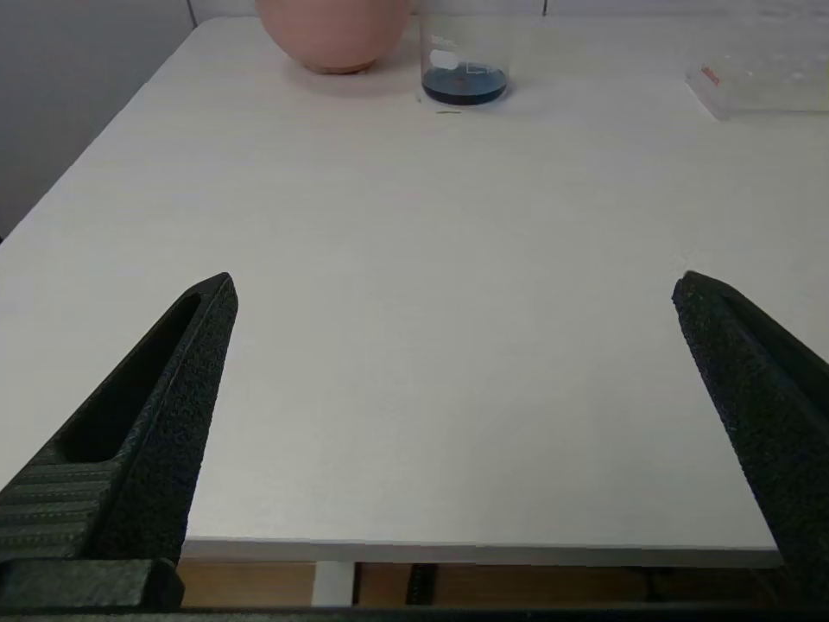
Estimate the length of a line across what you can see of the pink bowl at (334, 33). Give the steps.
Real span ≈ 11.1 cm
Edges: (271, 36), (400, 36)
Apparent span = 400 - 271 = 129 px
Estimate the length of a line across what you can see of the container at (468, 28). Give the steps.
Real span ≈ 7.1 cm
Edges: (421, 53), (510, 53)
Apparent span = 510 - 421 = 89 px
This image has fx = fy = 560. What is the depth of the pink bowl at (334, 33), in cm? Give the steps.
Depth = focal length × real span / apparent span = 560 × 11.1 / 129 = 48.2 cm
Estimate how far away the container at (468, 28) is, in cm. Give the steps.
Depth = focal length × real span / apparent span = 560 × 7.1 / 89 = 44.7 cm
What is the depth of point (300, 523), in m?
0.213
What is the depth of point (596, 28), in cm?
55.5
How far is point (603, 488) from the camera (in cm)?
22.1
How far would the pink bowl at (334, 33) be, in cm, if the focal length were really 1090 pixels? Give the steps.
Depth = focal length × real span / apparent span = 1090 × 11.1 / 129 = 93.8 cm
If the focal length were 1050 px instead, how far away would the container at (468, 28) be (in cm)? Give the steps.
Depth = focal length × real span / apparent span = 1050 × 7.1 / 89 = 83.8 cm
